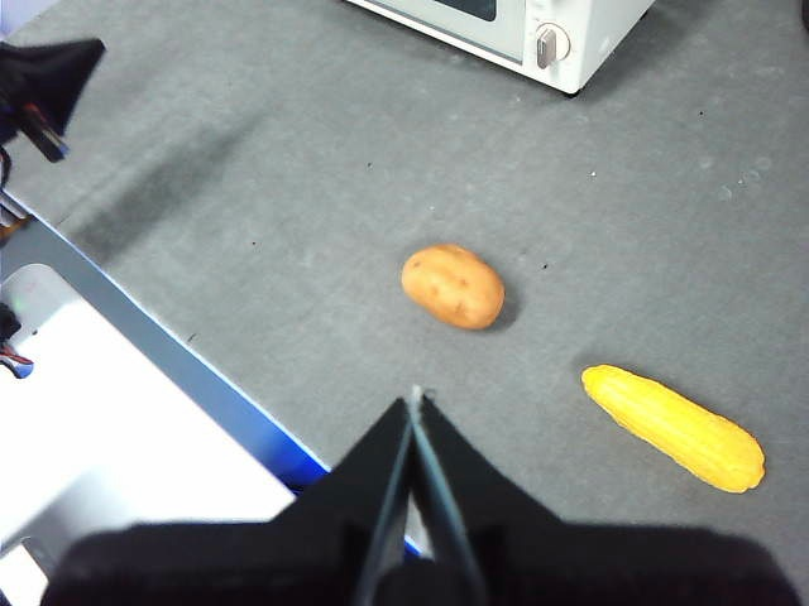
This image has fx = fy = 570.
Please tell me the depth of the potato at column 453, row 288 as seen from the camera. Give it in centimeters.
45.9 cm
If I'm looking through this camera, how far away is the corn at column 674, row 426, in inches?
15.8 in
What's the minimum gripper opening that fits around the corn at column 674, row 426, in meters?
0.043 m
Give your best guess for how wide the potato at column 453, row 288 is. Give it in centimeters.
6.1 cm
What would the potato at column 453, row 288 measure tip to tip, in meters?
0.090 m
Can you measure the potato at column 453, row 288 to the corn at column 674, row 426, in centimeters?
18.9 cm
